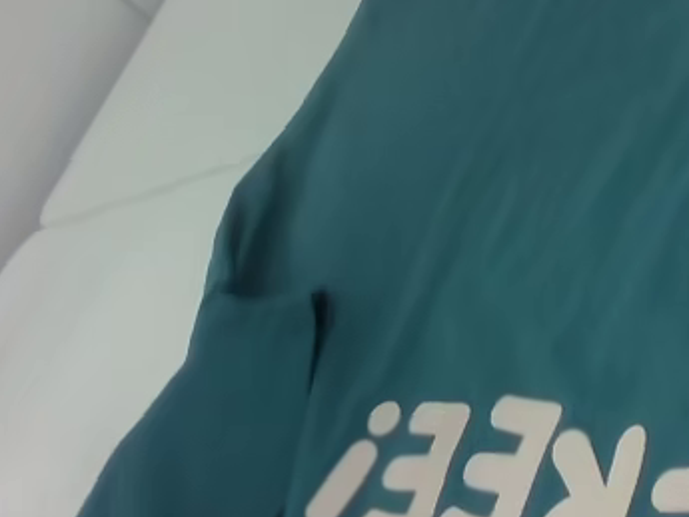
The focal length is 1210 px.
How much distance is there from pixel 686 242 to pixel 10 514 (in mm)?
406

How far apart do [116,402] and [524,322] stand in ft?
0.921

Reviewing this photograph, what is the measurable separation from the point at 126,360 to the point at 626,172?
322mm

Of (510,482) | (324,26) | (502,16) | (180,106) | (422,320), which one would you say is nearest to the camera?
(510,482)

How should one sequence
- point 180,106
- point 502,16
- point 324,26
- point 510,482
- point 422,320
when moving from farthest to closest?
point 180,106 > point 324,26 > point 502,16 > point 422,320 > point 510,482

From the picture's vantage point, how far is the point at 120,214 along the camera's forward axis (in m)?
0.797

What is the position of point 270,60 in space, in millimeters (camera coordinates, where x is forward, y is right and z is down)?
(760, -46, -123)

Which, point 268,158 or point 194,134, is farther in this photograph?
point 194,134

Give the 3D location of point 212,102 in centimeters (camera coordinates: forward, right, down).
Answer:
(79.3, -8.5, -10.1)

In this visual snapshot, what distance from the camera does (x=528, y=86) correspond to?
0.502m

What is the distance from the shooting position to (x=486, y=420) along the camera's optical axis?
0.396 m

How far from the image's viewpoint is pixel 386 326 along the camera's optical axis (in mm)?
473

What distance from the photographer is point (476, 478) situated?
1.257 feet

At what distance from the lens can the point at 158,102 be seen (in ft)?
2.881

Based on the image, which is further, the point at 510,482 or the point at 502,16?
the point at 502,16

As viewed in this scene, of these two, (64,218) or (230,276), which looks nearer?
(230,276)

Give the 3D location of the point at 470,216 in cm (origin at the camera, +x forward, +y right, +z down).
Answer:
(47.5, 5.0, -1.7)

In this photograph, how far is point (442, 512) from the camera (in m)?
0.386

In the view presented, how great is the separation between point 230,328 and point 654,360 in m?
0.234

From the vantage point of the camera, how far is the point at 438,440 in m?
0.409

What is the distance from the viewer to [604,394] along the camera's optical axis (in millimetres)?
362

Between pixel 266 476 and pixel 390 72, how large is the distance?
0.229 m

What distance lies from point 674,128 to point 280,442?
192 millimetres
